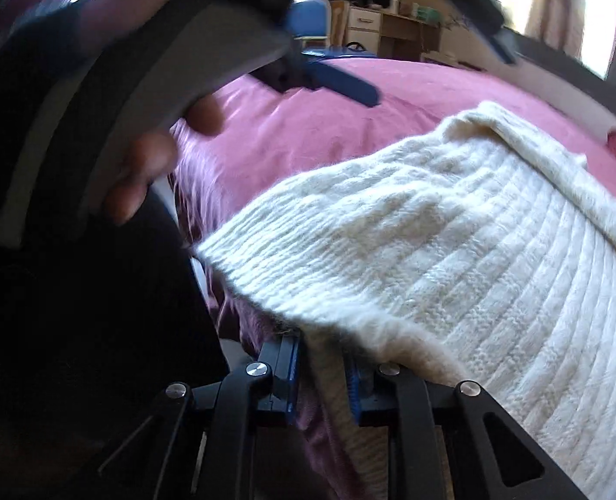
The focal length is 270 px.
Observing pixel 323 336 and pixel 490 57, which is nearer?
pixel 323 336

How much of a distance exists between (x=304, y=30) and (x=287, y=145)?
1372 millimetres

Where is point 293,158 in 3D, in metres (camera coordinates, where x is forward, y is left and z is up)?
(0.242, 0.014, 0.086)

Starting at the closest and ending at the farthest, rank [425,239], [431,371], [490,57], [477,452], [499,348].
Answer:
[477,452]
[431,371]
[499,348]
[425,239]
[490,57]

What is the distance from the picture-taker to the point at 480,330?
12.9 cm

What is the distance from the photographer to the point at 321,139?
269 millimetres

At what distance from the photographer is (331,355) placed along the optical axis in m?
0.109

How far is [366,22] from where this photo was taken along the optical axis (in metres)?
1.285

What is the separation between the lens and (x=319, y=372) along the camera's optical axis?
107 millimetres

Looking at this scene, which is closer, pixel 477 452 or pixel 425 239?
pixel 477 452

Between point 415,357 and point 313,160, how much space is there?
0.196 metres

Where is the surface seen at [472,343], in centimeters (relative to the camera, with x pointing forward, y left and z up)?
(12.5, -9.3, -5.3)

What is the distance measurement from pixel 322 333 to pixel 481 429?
0.076 metres

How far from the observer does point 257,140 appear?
0.889ft

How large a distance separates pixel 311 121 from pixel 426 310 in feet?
0.849

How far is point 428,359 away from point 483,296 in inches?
3.30

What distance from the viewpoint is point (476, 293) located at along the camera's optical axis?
143mm

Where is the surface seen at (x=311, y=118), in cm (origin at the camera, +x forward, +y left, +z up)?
(31.0, -0.3, 16.6)

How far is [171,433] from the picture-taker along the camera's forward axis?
0.173ft

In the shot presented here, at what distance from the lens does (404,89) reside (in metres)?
0.450

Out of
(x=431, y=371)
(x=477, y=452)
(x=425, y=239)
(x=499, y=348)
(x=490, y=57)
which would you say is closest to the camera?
(x=477, y=452)

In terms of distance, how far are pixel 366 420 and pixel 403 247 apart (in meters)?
0.116

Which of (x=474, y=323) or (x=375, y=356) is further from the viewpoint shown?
(x=474, y=323)
